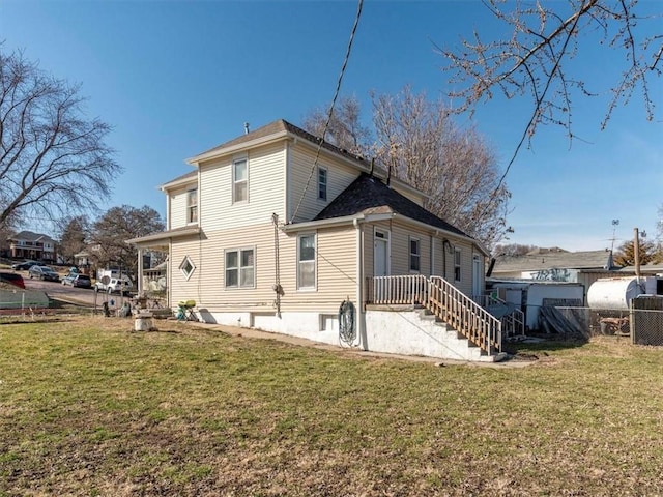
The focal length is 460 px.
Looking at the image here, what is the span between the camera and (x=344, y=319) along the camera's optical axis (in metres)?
13.0

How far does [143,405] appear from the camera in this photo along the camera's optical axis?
630cm

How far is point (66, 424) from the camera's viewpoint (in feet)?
17.9

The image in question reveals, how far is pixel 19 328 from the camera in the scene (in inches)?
531

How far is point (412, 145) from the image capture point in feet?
81.7

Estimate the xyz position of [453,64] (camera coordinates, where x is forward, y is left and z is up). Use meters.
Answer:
(3.41, -0.90, 1.36)

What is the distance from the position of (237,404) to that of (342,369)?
10.5ft

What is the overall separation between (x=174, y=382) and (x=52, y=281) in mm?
49243

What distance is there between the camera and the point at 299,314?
1398 cm

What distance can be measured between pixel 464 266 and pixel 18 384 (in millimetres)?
15497

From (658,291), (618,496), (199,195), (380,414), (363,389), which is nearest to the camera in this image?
(618,496)

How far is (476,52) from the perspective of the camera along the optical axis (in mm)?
3352

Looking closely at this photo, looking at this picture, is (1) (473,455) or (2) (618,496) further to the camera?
(1) (473,455)

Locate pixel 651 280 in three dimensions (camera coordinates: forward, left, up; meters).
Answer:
(19.98, -13.89, -1.37)

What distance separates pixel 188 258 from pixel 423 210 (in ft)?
29.3

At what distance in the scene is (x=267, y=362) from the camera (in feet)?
31.2

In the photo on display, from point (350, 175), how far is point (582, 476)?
1362 centimetres

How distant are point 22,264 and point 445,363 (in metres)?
67.8

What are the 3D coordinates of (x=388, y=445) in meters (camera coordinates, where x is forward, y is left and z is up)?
(4.83, -0.60, -2.07)

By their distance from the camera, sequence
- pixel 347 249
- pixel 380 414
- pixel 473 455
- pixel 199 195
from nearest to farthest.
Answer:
1. pixel 473 455
2. pixel 380 414
3. pixel 347 249
4. pixel 199 195

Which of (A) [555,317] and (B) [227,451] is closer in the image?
(B) [227,451]

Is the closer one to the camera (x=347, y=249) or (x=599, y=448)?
(x=599, y=448)

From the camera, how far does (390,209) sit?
12914 millimetres
